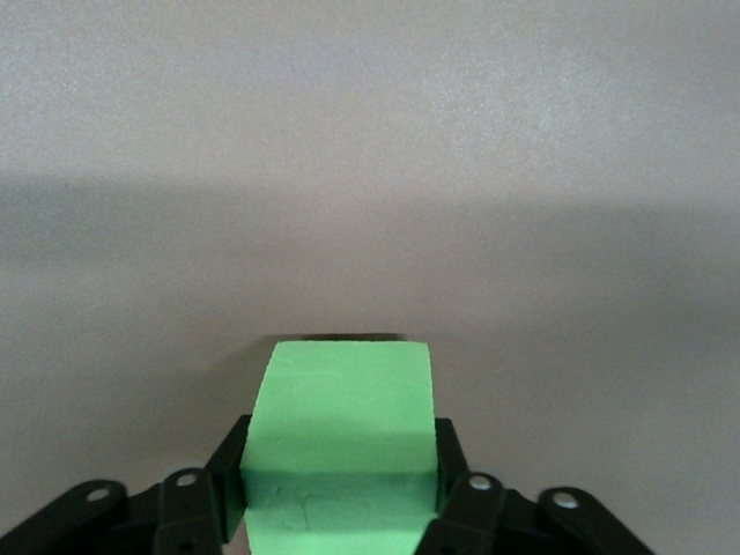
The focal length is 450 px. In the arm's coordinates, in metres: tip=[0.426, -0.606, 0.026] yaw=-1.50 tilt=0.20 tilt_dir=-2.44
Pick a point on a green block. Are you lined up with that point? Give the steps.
Green block: at (340, 459)
Spot straight below the gripper: (345, 451)
Gap right in the picture ≈ -0.003 m
Gap up in the picture ≈ 0.020 m
Picture right, in the arm's axes = (cos(yaw), sin(yaw)) = (cos(-1.50), sin(-1.50)) = (0.071, -0.997)
Picture up, in the arm's axes = (-sin(yaw), cos(yaw)) = (0.997, 0.071)
Move = gap right * picture right + gap up * picture up = -0.003 * (0.071, -0.997) + 0.020 * (0.997, 0.071) = (0.020, 0.004) m
New position = tip + move = (0.426, -0.606) + (0.020, 0.004) = (0.446, -0.602) m
Distance to move = sqrt(0.020^2 + 0.004^2) = 0.02040 m
Lined up (within 0.02 m)? 0.02040 >= 0.02, so no
